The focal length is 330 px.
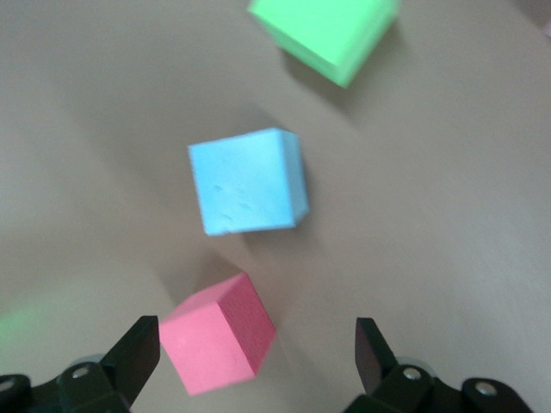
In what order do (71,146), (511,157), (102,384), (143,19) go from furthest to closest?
(71,146) → (143,19) → (511,157) → (102,384)

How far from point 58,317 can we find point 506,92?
445 millimetres

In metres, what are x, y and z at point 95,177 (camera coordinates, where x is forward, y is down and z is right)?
(0.307, -0.030, -0.169)

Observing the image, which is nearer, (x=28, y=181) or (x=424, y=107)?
(x=424, y=107)

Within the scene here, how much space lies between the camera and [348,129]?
9.67 inches

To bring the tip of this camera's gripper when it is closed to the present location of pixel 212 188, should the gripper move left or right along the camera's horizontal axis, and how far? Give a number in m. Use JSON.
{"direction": "left", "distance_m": 0.032}

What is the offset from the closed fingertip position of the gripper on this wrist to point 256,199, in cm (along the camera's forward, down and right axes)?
(4.4, -6.9, -0.3)

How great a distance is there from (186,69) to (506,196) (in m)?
0.26

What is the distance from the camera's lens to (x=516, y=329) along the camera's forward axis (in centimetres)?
23.9

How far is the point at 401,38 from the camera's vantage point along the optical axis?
0.23 meters

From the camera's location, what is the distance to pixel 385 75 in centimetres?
23.4

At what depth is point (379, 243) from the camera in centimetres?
25.4

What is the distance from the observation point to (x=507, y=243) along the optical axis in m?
0.23

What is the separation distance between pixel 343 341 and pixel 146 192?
8.36 inches

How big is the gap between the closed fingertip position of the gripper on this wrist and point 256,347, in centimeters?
9.5

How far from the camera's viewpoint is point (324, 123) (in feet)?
0.82

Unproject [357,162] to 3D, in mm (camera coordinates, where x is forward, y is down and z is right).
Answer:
(248, -36, 59)

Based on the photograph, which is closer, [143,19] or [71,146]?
[143,19]

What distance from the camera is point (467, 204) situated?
0.768 ft

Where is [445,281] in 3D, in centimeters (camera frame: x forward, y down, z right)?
(24.6, 5.3, 12.4)

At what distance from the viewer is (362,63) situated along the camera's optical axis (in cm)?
23.5

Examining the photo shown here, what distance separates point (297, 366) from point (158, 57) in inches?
11.29

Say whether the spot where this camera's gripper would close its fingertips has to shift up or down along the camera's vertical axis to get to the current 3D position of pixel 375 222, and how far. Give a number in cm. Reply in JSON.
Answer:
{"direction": "up", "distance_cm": 5.3}

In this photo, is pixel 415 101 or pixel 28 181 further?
pixel 28 181

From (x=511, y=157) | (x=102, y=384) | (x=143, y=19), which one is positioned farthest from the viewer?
(x=143, y=19)

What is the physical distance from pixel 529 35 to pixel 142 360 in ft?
0.93

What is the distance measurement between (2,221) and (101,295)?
135 mm
